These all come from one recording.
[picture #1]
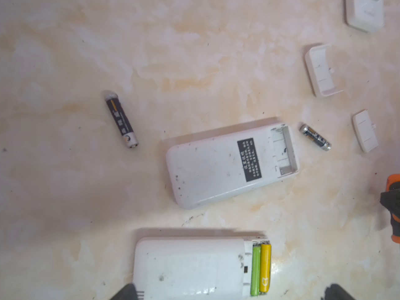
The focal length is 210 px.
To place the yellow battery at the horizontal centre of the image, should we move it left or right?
Left
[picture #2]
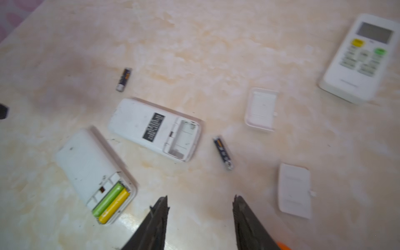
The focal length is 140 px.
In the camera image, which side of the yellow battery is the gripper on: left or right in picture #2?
Right
